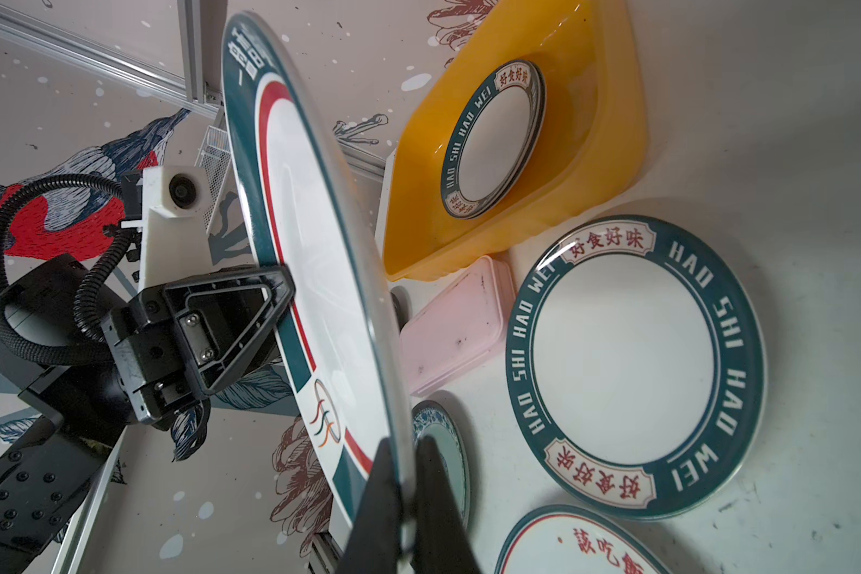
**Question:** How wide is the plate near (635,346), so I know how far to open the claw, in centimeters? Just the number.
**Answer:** 17.6

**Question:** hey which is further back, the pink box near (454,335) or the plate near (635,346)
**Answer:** pink box

